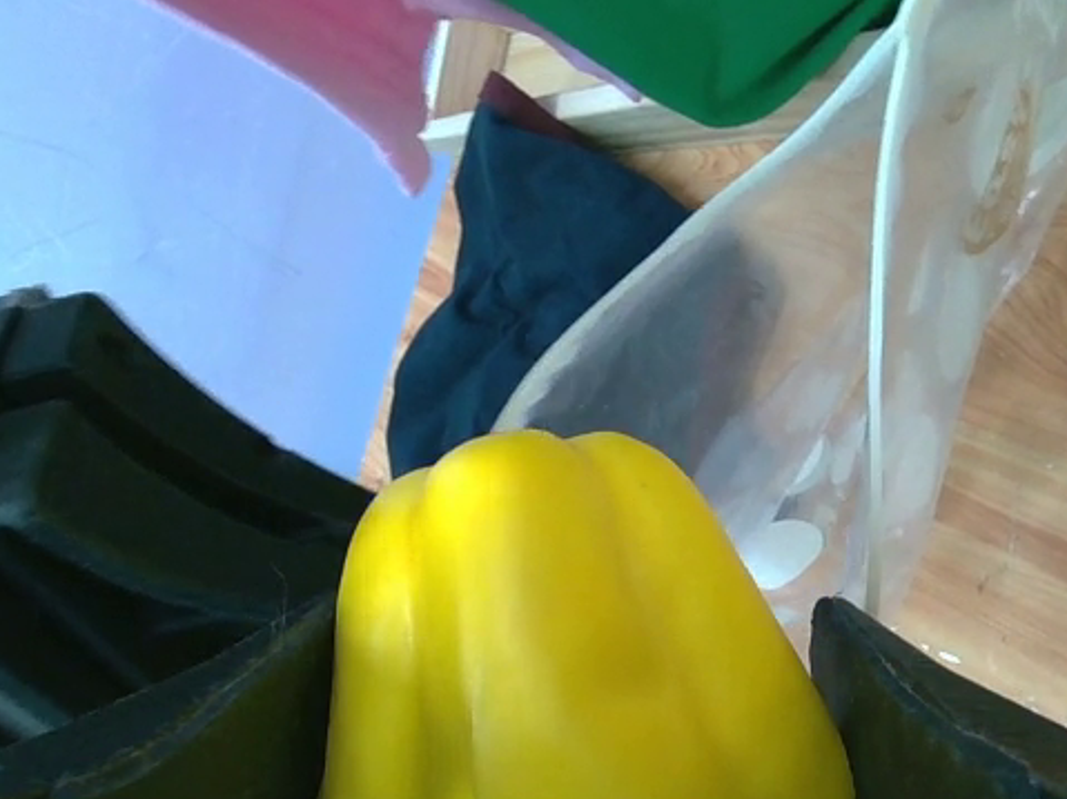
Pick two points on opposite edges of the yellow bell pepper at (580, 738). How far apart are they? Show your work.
Actual span ≈ 6.5 cm
Edge pixels: (330, 738), (838, 738)
Span in the image = 838 − 330 = 508 px
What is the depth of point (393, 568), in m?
0.112
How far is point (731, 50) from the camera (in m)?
0.330
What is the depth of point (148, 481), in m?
0.133
